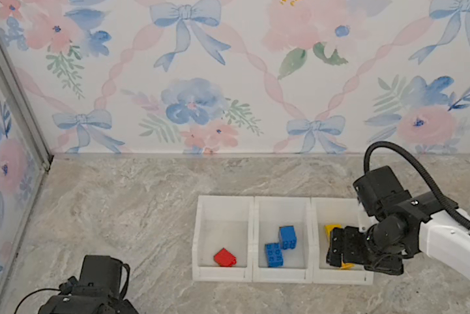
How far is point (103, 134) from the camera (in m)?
1.216
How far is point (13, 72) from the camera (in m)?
1.060
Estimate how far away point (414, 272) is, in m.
1.024
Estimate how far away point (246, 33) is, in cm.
101.7
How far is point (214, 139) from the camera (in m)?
1.229
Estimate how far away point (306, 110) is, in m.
1.166
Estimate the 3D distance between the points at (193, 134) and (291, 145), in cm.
25.1
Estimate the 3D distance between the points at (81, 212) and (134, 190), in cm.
13.1
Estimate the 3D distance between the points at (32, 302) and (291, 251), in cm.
54.2
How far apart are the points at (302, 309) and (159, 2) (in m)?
0.670
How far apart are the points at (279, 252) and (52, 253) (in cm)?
49.1
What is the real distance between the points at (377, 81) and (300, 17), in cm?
24.1
